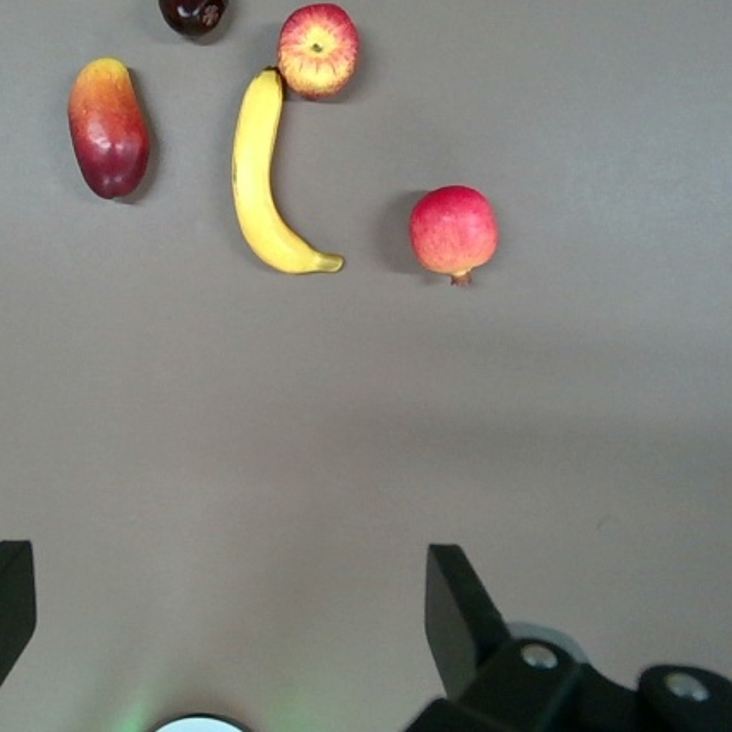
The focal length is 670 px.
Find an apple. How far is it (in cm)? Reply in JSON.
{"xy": [318, 43], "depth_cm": 55.2}
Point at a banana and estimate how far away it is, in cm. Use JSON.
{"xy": [268, 234], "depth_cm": 60.3}
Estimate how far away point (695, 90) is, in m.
0.604
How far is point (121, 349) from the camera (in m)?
0.663
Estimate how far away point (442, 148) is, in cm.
62.1
